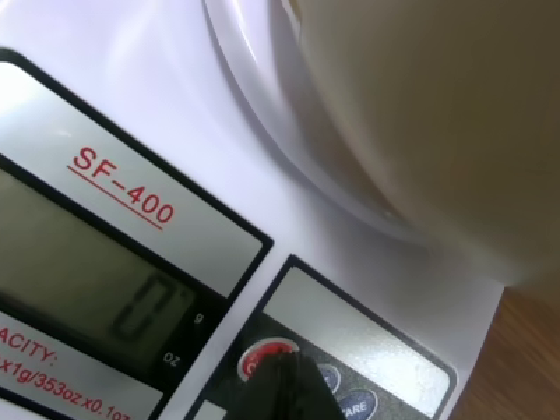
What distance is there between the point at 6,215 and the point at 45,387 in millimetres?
35

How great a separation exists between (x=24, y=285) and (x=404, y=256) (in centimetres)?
9.0

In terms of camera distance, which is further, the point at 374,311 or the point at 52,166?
the point at 374,311

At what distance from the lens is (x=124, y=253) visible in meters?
0.094

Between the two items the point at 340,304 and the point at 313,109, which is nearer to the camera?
the point at 313,109

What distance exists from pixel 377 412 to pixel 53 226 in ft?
0.305

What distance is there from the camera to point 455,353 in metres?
0.132

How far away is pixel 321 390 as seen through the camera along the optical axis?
0.076 meters

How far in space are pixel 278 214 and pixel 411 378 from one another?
0.062 m

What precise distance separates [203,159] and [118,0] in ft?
0.119

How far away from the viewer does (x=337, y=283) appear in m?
0.114

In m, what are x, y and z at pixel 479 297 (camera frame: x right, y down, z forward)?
(0.061, 0.027, 0.136)

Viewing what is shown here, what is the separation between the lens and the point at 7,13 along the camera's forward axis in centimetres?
8.5

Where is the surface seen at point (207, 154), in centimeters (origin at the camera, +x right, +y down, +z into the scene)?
(-1.6, -1.2, 10.0)

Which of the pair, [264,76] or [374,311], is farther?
[374,311]

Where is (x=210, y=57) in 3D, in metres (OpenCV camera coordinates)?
(-0.015, -0.034, 0.101)

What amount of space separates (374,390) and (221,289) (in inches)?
2.06

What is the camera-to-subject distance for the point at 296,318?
11.0cm

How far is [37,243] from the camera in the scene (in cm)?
8.8

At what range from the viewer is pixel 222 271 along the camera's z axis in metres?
0.102

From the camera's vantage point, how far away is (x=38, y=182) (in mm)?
88
